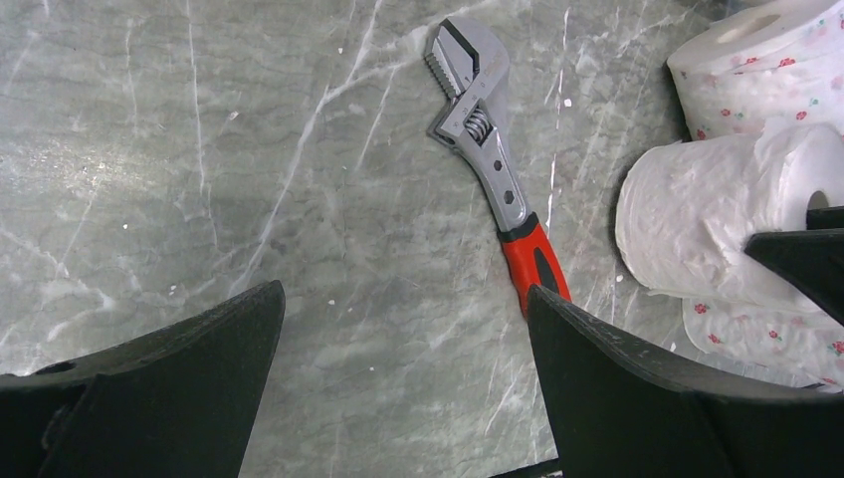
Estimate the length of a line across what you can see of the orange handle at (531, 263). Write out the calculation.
Actual span ≈ 3.2 cm
Edges: (510, 272), (555, 255)
Apparent span = √((555 - 510)² + (272 - 255)²) = 48 px
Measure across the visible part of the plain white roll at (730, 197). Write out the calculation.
Actual span ≈ 10.4 cm
Edges: (718, 297), (739, 134)
Apparent span = √((739 - 718)² + (297 - 134)²) = 164 px
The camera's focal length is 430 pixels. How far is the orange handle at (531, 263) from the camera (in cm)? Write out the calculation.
Distance from the camera = focal length × actual span / apparent span = 430 × 3.2 / 48 = 28.7 cm
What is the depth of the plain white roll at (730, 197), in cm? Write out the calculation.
Distance from the camera = focal length × actual span / apparent span = 430 × 10.4 / 164 = 27.3 cm
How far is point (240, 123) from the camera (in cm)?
19.2
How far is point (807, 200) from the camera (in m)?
0.242
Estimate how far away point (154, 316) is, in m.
0.180
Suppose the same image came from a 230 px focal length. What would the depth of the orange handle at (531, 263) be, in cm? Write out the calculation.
Distance from the camera = focal length × actual span / apparent span = 230 × 3.2 / 48 = 15.3 cm
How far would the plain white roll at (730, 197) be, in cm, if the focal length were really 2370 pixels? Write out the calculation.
Distance from the camera = focal length × actual span / apparent span = 2370 × 10.4 / 164 = 150.3 cm
